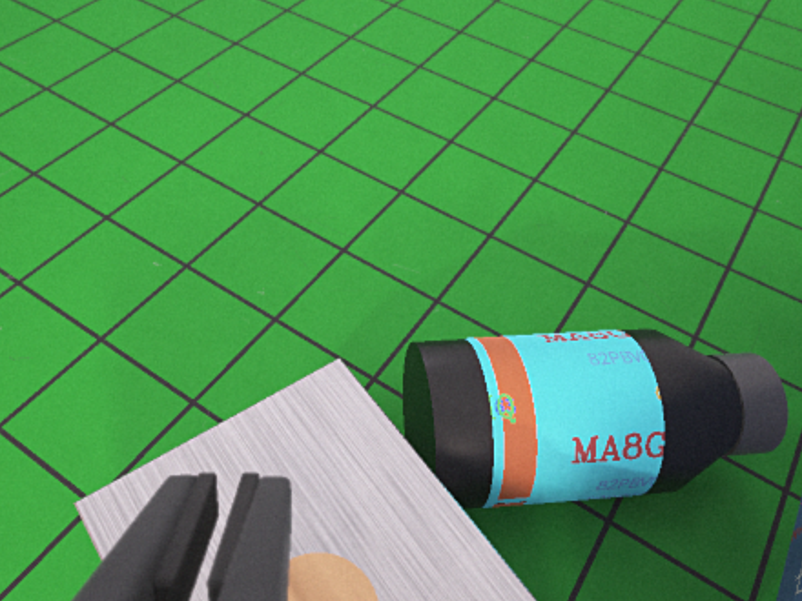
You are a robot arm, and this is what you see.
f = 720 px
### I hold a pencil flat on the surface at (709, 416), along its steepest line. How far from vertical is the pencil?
45°

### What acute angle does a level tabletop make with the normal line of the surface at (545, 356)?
75°

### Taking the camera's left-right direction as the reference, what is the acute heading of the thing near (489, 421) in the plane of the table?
8°

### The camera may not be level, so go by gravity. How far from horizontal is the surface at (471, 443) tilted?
42°

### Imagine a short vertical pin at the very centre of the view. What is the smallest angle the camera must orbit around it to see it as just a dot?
40°

